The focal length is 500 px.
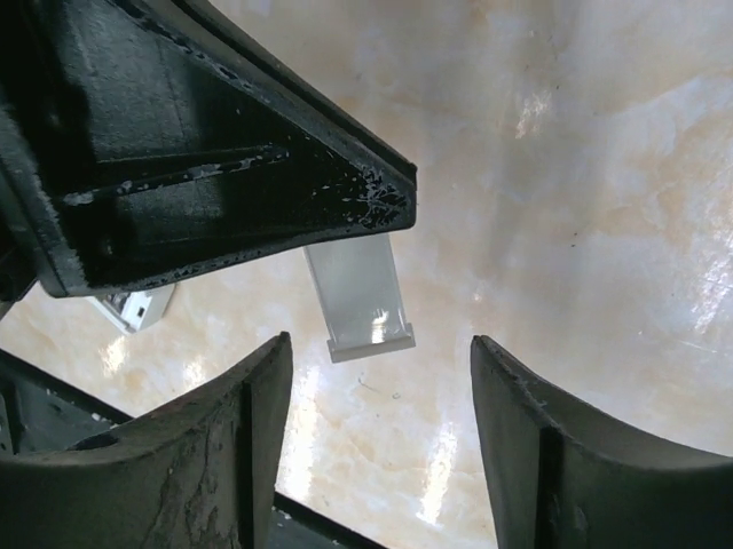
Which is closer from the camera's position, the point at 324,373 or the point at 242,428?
the point at 242,428

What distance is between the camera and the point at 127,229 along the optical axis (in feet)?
0.382

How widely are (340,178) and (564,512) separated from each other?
0.273 ft

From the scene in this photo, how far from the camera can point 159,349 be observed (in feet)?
0.936

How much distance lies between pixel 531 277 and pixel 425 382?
0.067 m

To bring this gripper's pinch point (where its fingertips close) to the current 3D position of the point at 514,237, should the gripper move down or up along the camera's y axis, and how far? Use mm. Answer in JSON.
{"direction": "up", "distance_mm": 35}

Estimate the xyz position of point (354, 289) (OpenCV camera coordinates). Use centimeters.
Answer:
(-0.3, 0.4, 14.3)

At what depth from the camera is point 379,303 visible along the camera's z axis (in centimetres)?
14.6

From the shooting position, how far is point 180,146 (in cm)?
10.8

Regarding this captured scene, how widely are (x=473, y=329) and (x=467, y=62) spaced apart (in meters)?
0.099

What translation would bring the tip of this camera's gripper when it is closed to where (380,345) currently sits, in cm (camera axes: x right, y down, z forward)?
(0.0, 0.0, 0.3)

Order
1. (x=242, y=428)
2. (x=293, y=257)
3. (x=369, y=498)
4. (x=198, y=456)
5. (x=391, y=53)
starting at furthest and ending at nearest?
(x=369, y=498)
(x=293, y=257)
(x=391, y=53)
(x=242, y=428)
(x=198, y=456)

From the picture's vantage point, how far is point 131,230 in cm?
11.7

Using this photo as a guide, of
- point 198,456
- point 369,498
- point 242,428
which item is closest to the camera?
point 198,456

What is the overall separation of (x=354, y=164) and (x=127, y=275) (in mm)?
58

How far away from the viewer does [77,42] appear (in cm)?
9.4

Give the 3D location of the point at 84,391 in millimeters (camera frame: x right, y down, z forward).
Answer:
(-185, 77, 333)

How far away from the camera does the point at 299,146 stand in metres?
0.113

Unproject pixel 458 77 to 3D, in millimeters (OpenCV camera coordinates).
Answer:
(32, -68, 169)

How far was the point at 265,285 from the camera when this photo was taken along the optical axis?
23.6 cm

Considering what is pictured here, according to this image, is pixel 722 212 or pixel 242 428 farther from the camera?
pixel 722 212

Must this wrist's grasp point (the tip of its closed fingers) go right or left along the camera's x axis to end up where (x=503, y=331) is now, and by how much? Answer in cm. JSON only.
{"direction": "right", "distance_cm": 4.9}

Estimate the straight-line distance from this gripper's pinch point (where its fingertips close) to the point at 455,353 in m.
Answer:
0.064

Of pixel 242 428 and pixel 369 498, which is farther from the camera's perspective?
pixel 369 498

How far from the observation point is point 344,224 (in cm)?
12.6

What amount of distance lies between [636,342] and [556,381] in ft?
0.109

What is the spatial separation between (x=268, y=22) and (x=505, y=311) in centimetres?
14.5
